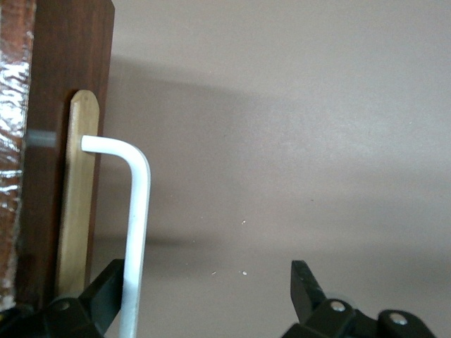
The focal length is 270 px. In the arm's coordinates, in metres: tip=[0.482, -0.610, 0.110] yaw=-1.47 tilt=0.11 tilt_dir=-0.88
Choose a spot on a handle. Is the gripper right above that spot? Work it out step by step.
Handle: pixel (135, 233)
Spot straight below the gripper: (207, 229)
Offset right in the image ≈ -0.035 m
Offset up in the image ≈ 0.036 m
Image right, in the arm's axes = (cos(yaw), sin(yaw)) = (cos(-1.47), sin(-1.47)) = (0.101, -0.995)
Image up, in the arm's axes = (-sin(yaw), cos(yaw)) = (0.995, 0.101)
Move = offset right * image right + offset up * image up = -0.035 * (0.101, -0.995) + 0.036 * (0.995, 0.101) = (0.032, 0.038) m
Goal = tip + move = (0.482, -0.610) + (0.032, 0.038) = (0.514, -0.572) m
Length of the move = sqrt(0.032^2 + 0.038^2) = 0.050 m
Lined up (within 0.02 m)? 0.050 >= 0.02, so no
